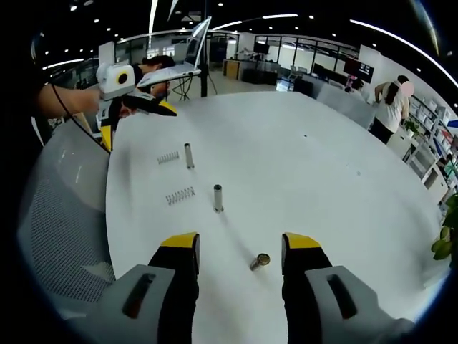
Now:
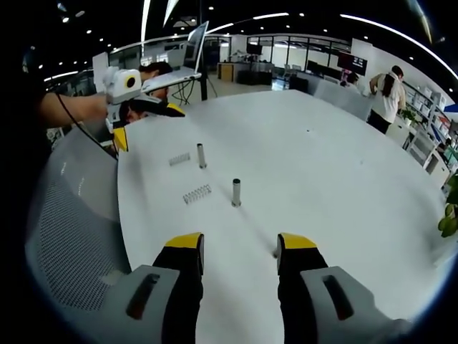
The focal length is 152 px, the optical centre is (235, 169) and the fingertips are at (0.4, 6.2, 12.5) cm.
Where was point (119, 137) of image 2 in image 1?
[105, 137]
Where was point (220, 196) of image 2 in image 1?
[203, 200]
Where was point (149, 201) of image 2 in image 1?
[134, 199]
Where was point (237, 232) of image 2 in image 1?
[217, 239]
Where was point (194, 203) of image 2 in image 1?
[176, 205]
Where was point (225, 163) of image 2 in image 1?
[213, 164]
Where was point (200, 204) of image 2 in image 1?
[182, 207]
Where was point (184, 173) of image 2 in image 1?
[171, 172]
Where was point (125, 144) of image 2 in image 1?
[110, 144]
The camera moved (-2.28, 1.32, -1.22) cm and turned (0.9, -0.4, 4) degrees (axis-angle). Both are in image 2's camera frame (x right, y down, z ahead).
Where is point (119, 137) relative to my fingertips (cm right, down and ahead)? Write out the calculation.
In image 1: (105, 137)
Lens distortion: too large to triangulate
Estimated depth ≈ 18.7 cm
Right of the camera ≈ -18.5 cm
Down from the camera ≈ -5.0 cm
Offset = (right, down, depth) - fingertips = (-18.5, -5.0, 18.7) - (0.4, 6.2, 12.5) = (-18.9, -11.2, 6.2) cm
If I closed now, would that point be between the fingertips? no
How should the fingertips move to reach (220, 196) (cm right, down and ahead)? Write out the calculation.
In image 1: (203, 200)
Lens distortion: small
Corrected for the turn = (203, 200) rotated by (-0.9, 0.4, -4) degrees = (206, 205)
Shift in x = 206 - 220 = -14 px
Pixels from centre = 206 - 235 = -29 px
Depth = (focal length · move right - pixels from centre · move ahead) / shift = (152 · (-2.28) - (-29) · (-1.22)) / (-14) = (-346.56 - 35.38) / (-14) = -381.94 / (-14) = 27.3 cm
Right of the camera = (x - centre x) · depth / focal length = (220 - 235) · 27.3 / 152 = -2.7 cm
Down from the camera = (y - centre y) · depth / focal length = (196 - 169) · 27.3 / 152 = 4.8 cm
Offset = (right, down, depth) - fingertips = (-2.7, 4.8, 27.3) - (0.4, 6.2, 12.5) = (-3.1, -1.4, 14.8) cm
If I closed now, would that point be between the fingertips? no
